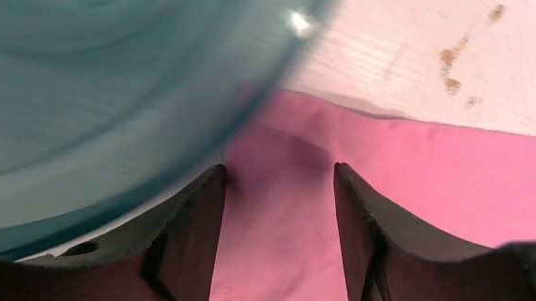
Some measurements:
**Question:** How far is the pink cloth at [492, 188] from my fingertips in centimetres? Answer in a sentence.
**Answer:** The separation between the fingertips and the pink cloth at [492, 188] measures 11.9 cm.

